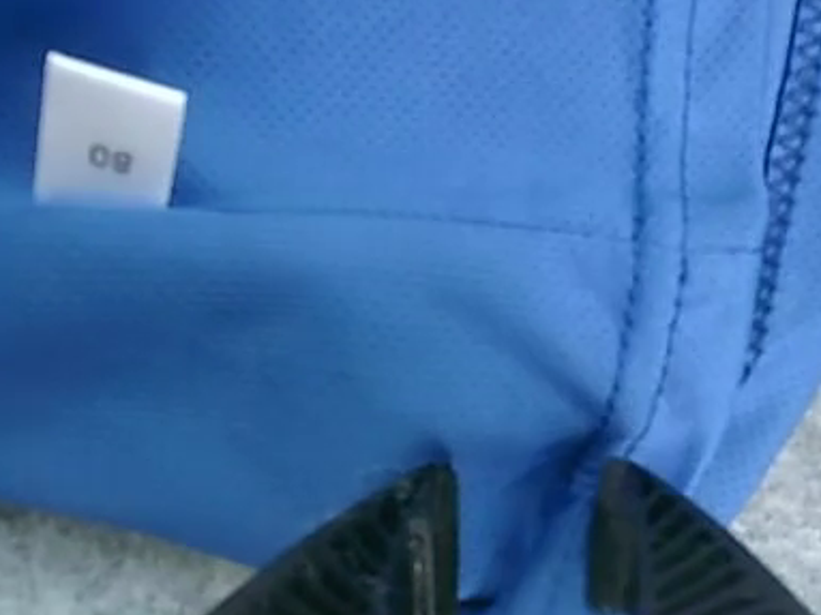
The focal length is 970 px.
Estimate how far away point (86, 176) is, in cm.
11.4
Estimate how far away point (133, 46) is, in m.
0.11
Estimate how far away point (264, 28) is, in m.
0.11
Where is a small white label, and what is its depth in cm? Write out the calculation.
Location: (110, 131)
Edges: (40, 126), (180, 140)
Apparent span = sqrt((180 - 40)^2 + (140 - 126)^2) = 141 px
True span ≈ 1.6 cm
Depth = focal length * true span / apparent span = 970 * 1.6 / 141 = 11.0 cm
